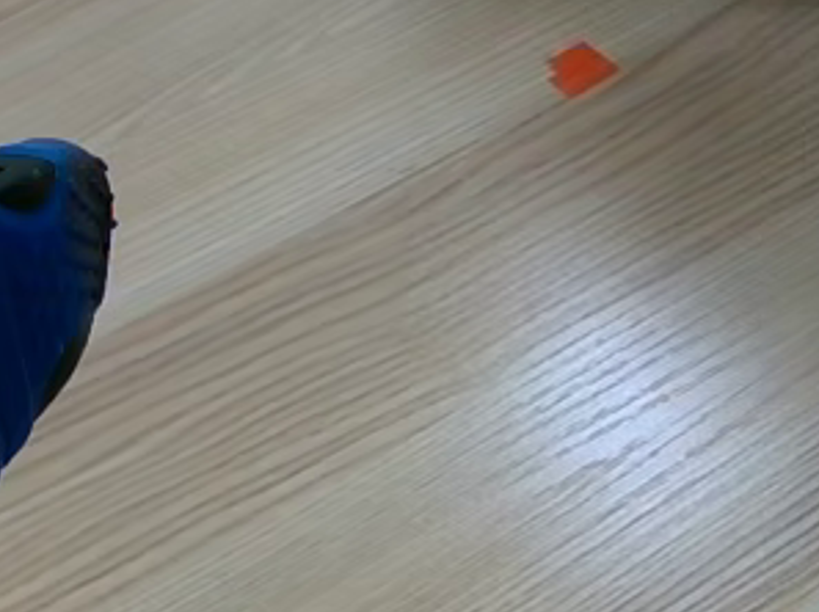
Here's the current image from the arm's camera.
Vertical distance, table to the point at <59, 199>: 18.7 cm
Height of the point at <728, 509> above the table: 0.0 cm
